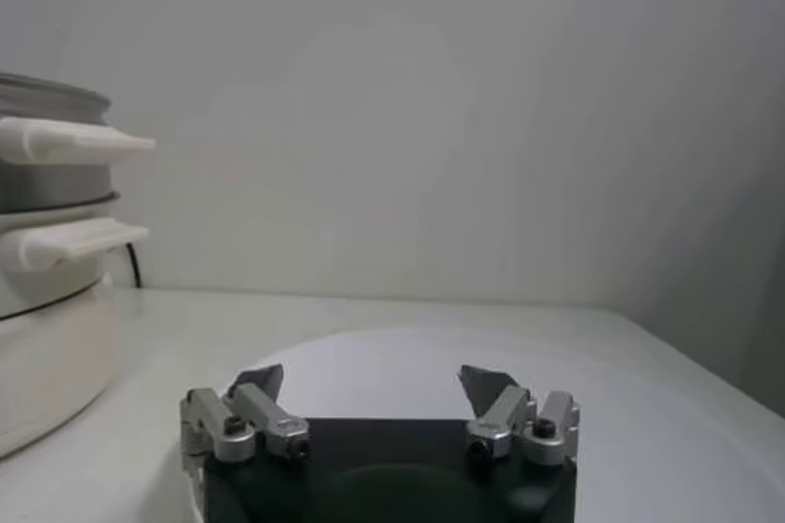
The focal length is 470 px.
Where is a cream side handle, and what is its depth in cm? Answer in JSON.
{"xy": [69, 144], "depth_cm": 25.0}
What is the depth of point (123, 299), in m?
0.589
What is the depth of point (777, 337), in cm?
59.0
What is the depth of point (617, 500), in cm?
25.5
